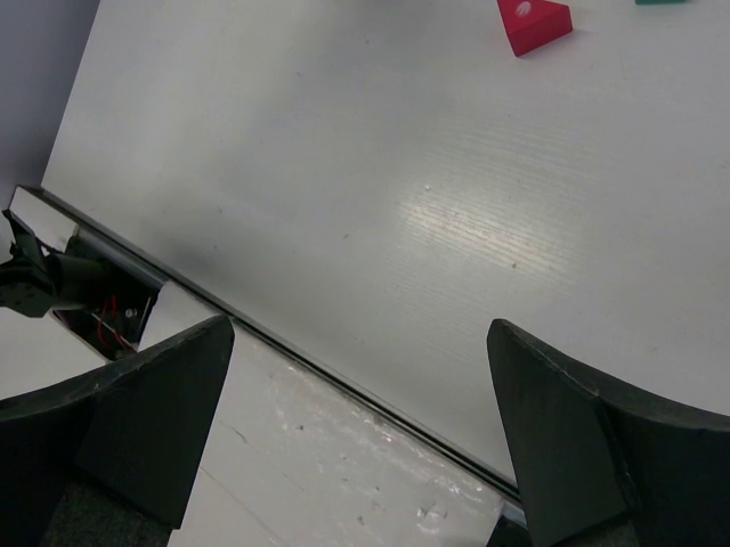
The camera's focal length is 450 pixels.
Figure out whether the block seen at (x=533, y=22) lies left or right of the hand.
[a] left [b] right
[b]
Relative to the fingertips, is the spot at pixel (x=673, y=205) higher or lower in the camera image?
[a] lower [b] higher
[b]
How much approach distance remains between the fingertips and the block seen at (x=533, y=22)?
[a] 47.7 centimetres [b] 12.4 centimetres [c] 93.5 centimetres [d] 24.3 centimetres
[d]
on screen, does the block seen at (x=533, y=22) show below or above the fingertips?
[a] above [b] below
[a]
